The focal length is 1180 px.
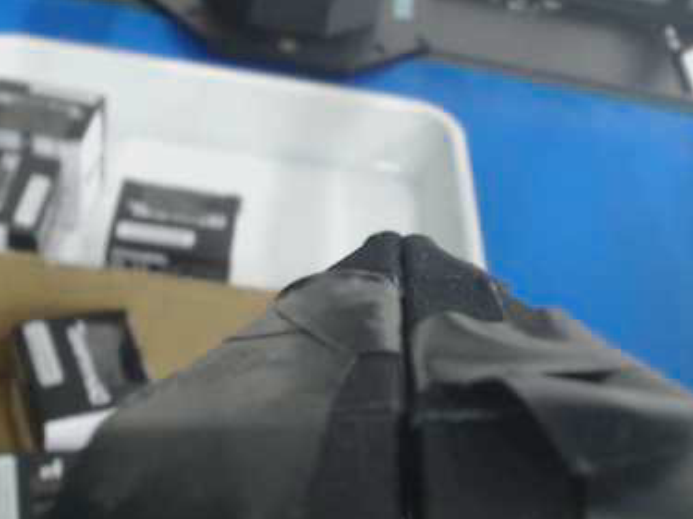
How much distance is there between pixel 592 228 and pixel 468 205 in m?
0.10

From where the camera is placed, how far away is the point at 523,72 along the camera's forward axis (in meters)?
0.80

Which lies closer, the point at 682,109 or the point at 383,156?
the point at 383,156

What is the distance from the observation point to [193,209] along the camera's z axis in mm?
547

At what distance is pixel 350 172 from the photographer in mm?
679

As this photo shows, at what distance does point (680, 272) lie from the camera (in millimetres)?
663

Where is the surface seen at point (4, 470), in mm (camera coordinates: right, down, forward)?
(-120, 74, 425)

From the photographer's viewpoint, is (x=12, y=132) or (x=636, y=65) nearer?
(x=12, y=132)

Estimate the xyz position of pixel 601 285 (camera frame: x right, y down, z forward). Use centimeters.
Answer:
(14.0, 1.4, 63.9)

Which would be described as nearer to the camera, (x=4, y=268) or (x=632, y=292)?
(x=4, y=268)

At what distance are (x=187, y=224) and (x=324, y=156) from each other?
16.0cm

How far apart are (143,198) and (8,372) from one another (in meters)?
0.10

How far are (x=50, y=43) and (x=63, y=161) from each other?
118mm

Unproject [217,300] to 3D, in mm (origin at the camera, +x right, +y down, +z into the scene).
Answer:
(-54, 17, 494)

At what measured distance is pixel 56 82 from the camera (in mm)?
656

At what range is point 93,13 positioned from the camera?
0.75 meters

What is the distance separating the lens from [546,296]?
621mm

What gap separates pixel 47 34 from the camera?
71.9 cm

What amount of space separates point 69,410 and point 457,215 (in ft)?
0.82

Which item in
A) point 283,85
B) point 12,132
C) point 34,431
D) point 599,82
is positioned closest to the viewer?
point 34,431

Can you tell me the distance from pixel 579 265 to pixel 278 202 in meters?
0.17

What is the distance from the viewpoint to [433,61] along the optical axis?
790mm

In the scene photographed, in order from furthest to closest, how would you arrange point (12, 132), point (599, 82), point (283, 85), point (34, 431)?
point (599, 82) → point (283, 85) → point (12, 132) → point (34, 431)
